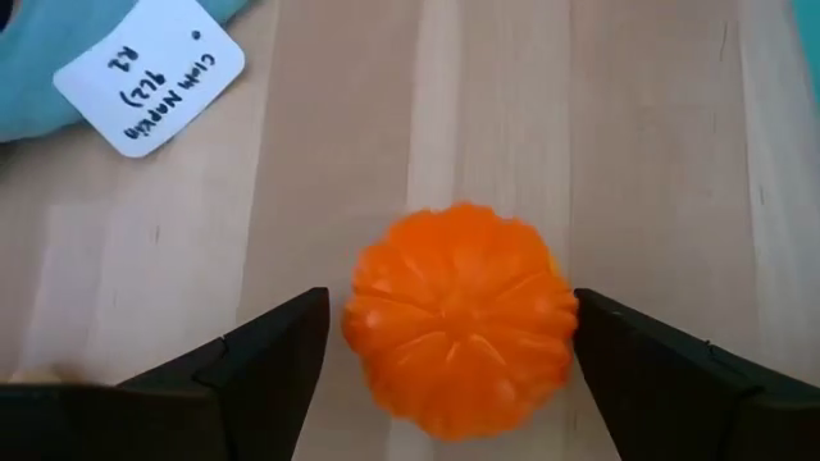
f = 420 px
To drag the pumpkin at pixel (459,319) away from the white tag at pixel (141,83), should I pull it rightward in the picture?
1. no
2. yes
2

In this photo, which way should my eyes move to go from the pumpkin at pixel (459,319) to the white tag at pixel (141,83), right or left?
1. left
2. right
1

Suppose we store range-from-camera for the white tag at pixel (141,83) and the pumpkin at pixel (459,319). Which gets the maximum of the two ranges, the white tag at pixel (141,83) or the pumpkin at pixel (459,319)?
1. the pumpkin
2. the white tag
2

